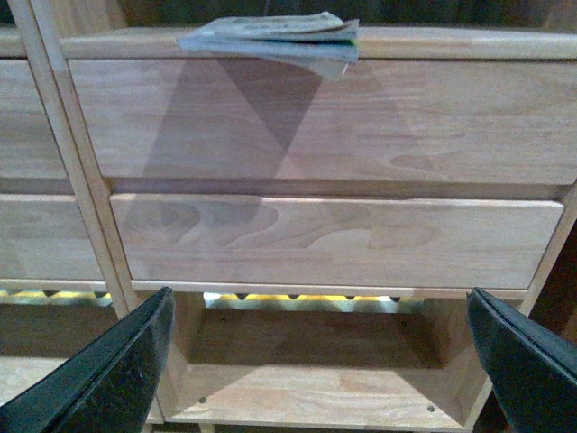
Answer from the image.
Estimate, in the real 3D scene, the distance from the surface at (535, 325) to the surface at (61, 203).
I get 51cm.

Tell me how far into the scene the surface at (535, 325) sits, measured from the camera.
Close to 8cm.

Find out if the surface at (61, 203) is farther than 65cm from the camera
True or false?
False.

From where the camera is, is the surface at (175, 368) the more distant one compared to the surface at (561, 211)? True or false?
True.

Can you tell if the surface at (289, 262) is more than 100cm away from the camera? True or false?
False.

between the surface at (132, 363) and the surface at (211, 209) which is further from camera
Farther: the surface at (211, 209)

